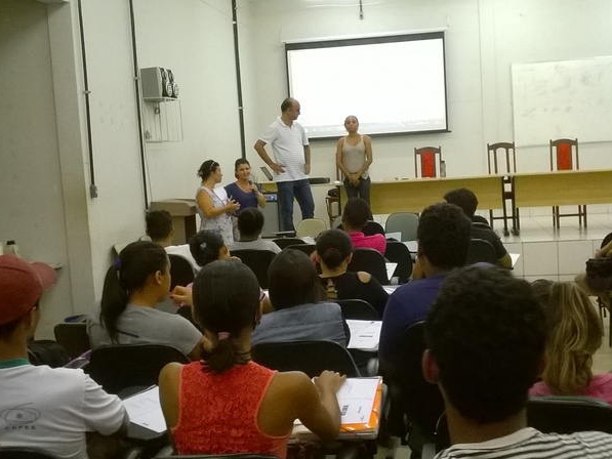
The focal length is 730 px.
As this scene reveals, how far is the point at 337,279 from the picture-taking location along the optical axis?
10.8 feet

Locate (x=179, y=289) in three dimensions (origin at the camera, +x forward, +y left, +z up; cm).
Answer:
(312, 53, -25)

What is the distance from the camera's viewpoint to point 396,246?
15.9 feet

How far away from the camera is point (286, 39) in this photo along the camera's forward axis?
34.4 ft

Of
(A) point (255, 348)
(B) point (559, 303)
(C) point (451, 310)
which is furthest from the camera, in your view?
(A) point (255, 348)

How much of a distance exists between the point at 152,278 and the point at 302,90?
8.09 m

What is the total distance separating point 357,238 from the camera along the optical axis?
4475 millimetres

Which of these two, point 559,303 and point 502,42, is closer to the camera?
point 559,303

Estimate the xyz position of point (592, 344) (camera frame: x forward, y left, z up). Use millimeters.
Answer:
(1787, -709, -286)

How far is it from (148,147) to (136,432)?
518 centimetres

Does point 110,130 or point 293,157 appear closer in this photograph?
point 110,130

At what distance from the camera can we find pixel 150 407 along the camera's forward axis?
2146mm

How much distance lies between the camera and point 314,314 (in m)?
2.51

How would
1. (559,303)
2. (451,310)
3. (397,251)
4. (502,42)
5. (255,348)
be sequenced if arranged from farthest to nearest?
1. (502,42)
2. (397,251)
3. (255,348)
4. (559,303)
5. (451,310)

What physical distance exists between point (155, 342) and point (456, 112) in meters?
8.35

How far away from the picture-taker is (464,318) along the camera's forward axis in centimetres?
102

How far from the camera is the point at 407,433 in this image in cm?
275

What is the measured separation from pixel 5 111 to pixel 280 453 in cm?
472

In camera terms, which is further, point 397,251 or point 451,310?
point 397,251

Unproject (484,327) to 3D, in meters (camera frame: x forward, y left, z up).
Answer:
(1.01, -0.25, -0.14)

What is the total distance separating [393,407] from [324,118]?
26.7ft

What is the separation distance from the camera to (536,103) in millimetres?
9948

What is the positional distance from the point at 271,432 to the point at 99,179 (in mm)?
4545
